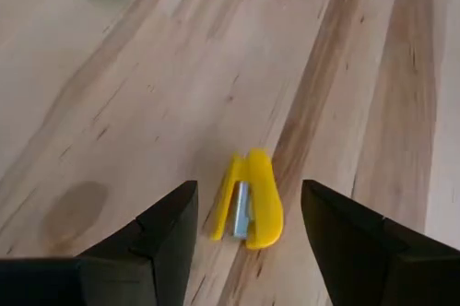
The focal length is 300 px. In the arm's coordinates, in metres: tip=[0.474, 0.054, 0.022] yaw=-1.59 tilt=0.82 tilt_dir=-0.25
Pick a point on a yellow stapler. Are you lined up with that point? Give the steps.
Yellow stapler: pixel (250, 201)
Where the gripper would land, going straight down: (248, 197)
Error right in the picture ~ 0.001 m
Error up in the picture ~ -0.001 m
Picture right, in the arm's axes = (cos(yaw), sin(yaw)) = (cos(-1.59), sin(-1.59)) = (-0.019, -1.000)
Picture up, in the arm's axes = (-sin(yaw), cos(yaw)) = (1.000, -0.019)
Move = error right * picture right + error up * picture up = 0.001 * (-0.019, -1.000) + (-0.001) * (1.000, -0.019) = (-0.001, -0.001) m
Goal = tip + move = (0.474, 0.054) + (-0.001, -0.001) = (0.473, 0.053) m
Distance to move = sqrt((-0.001)**2 + (-0.001)**2) = 0.001 m
Lined up (within 0.02 m)? 0.001 < 0.02, so yes
